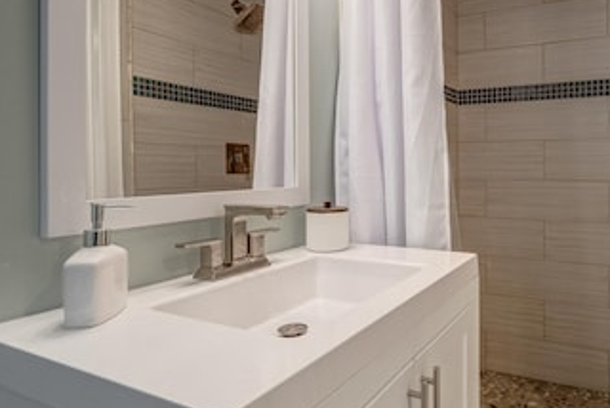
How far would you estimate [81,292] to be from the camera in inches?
27.4

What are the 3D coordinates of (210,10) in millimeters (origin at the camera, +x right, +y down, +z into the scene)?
(-196, -457, 1039)

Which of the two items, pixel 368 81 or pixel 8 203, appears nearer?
pixel 8 203

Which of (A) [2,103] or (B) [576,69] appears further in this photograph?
(B) [576,69]

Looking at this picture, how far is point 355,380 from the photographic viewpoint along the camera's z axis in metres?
0.58

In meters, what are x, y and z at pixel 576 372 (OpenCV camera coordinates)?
(1.33, 0.83, 1.83)

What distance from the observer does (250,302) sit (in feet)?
3.12

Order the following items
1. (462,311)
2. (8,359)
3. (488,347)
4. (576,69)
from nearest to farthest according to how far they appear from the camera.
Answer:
(8,359)
(462,311)
(576,69)
(488,347)

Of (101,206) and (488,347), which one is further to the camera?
(488,347)

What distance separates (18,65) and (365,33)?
854 mm

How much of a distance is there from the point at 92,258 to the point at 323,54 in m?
0.89

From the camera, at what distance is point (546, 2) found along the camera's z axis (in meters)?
1.79

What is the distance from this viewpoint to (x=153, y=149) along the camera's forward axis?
37.7 inches

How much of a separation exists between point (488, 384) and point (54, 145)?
2.07 metres

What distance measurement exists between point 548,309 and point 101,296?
6.42 ft

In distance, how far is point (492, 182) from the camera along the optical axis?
2056 mm

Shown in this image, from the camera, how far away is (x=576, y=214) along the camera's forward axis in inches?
70.5

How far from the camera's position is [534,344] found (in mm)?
1961

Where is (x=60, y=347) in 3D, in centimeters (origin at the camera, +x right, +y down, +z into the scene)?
(-27, 17, 63)

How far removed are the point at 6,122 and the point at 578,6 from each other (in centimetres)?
215

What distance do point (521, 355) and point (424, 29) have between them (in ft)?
5.69

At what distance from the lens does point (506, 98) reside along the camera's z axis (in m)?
1.96

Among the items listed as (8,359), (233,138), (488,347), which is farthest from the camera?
(488,347)
